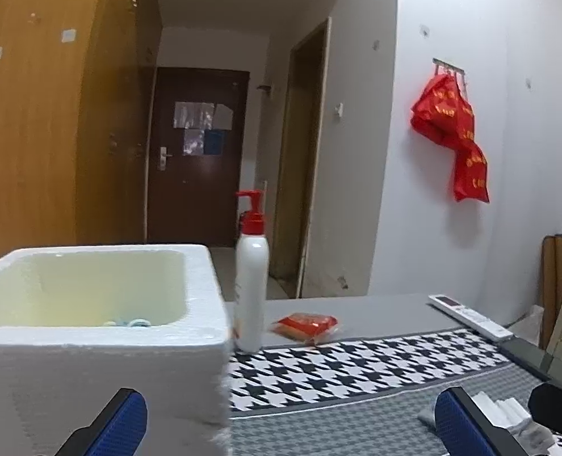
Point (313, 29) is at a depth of 2.338 meters.
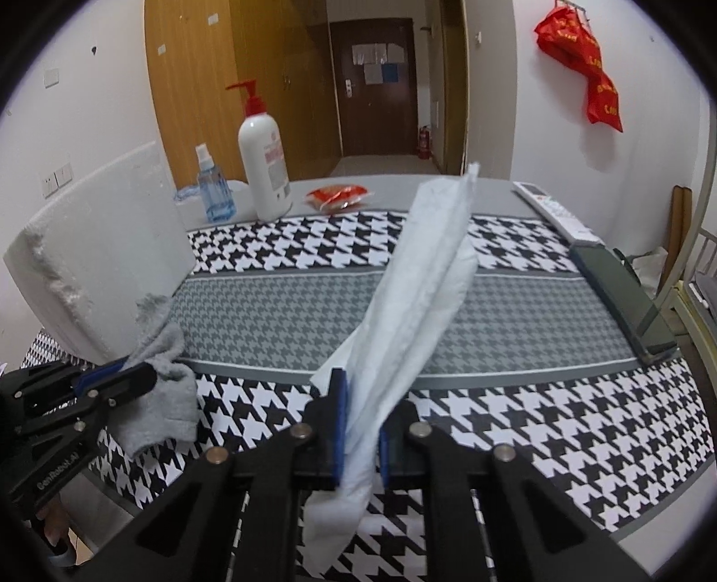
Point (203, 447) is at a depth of 0.132 meters.
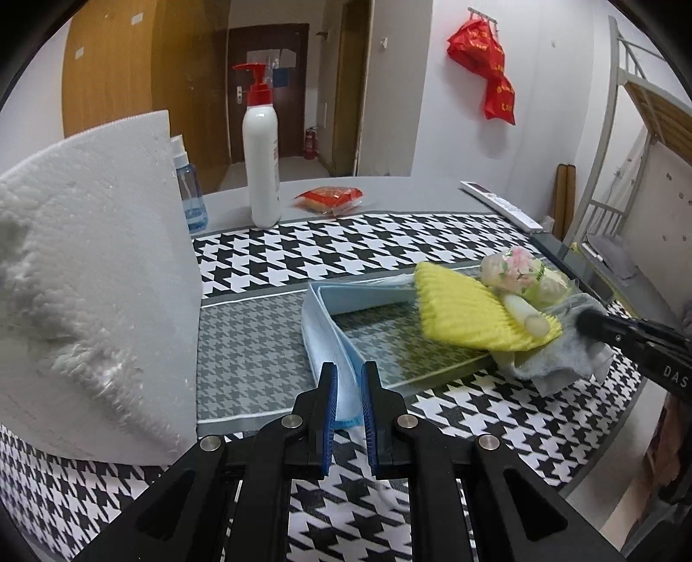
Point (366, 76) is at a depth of 1.417 meters.
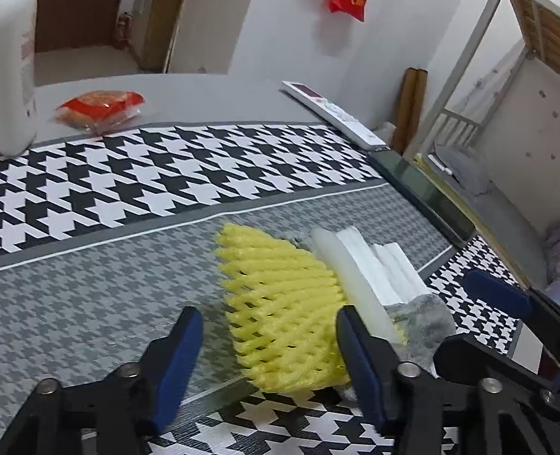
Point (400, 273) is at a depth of 0.222 meters.
